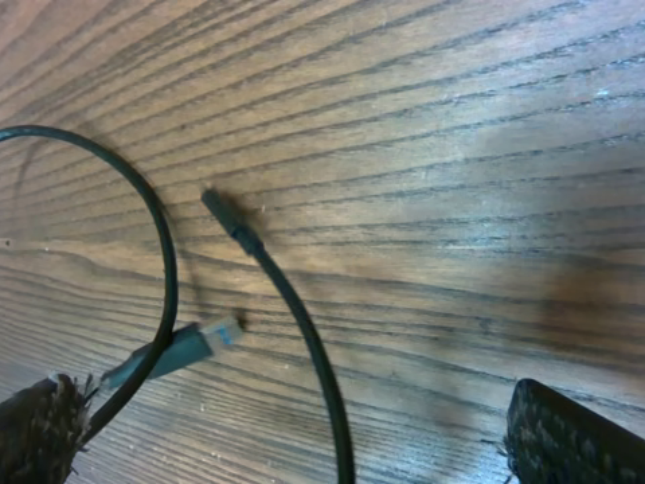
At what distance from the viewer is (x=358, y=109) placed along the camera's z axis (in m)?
0.131

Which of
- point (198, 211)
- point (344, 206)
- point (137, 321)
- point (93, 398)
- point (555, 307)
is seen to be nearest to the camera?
point (555, 307)

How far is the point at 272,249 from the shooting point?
0.151 m

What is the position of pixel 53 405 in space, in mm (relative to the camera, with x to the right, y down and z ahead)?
(-51, 31, 80)

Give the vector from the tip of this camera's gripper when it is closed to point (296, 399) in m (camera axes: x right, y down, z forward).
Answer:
(-0.005, 0.022, 0.060)

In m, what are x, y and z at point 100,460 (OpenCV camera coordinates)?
(-0.113, 0.111, 0.215)

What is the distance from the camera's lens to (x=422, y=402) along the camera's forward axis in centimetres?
13.3

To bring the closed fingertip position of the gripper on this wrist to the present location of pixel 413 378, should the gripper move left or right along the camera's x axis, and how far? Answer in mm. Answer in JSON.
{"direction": "right", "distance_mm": 32}

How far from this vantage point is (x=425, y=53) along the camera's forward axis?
12.0 centimetres

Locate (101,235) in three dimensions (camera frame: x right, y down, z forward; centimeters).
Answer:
(-10.0, -0.3, 19.3)

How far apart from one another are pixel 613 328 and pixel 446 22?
0.088m

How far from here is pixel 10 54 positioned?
20.8 centimetres

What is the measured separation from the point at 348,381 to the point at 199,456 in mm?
84

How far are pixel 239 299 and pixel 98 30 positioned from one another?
128 millimetres

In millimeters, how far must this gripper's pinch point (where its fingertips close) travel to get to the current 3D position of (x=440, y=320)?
52

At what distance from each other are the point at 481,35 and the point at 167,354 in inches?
5.99

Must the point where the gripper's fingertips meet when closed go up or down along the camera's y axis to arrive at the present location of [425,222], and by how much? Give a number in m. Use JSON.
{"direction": "up", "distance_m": 0.040}

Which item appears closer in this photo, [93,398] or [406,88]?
[406,88]

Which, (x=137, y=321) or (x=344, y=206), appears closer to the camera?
(x=344, y=206)

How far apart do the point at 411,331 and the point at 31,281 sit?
0.204 metres

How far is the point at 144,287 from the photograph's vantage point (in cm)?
18.3

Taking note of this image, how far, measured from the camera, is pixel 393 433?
0.139 metres

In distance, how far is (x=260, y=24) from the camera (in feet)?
0.466

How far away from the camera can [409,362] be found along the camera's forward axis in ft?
0.437

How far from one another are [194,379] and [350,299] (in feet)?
0.266

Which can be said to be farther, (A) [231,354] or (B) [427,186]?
(A) [231,354]

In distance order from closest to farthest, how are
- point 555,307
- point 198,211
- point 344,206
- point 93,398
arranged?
1. point 555,307
2. point 344,206
3. point 198,211
4. point 93,398
